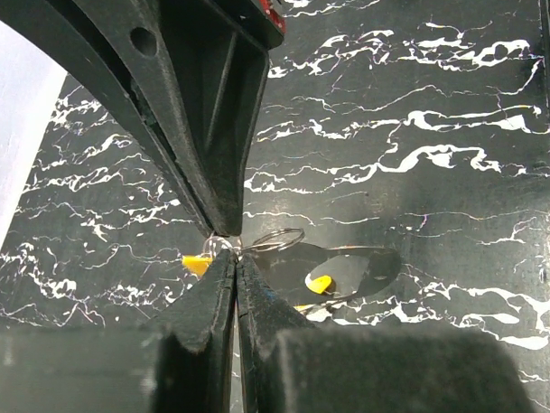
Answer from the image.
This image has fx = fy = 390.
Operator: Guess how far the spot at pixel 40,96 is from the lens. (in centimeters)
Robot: 66.3 cm
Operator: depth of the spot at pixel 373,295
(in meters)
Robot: 0.339 m
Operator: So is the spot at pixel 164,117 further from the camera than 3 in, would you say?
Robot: Yes
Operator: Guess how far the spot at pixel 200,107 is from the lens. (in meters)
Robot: 0.146 m
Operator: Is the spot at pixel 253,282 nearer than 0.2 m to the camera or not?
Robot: Yes
